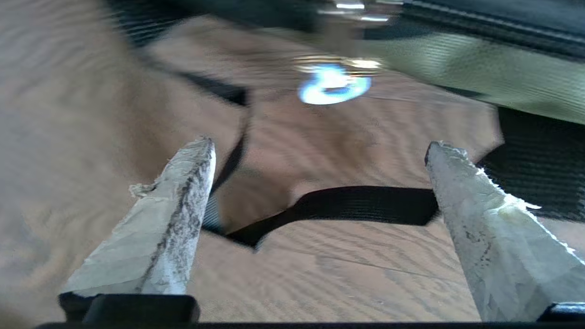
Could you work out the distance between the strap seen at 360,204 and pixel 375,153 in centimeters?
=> 4.1
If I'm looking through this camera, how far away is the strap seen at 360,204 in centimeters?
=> 23.7
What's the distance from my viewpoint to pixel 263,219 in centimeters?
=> 26.0
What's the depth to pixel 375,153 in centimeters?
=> 22.8
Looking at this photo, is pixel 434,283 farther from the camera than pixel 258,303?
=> No.
